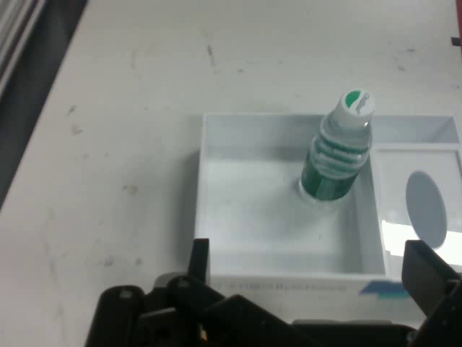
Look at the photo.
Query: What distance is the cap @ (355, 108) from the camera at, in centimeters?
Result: About 40.6 centimeters from the camera.
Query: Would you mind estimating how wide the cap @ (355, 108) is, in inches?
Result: About 1.3 inches across.
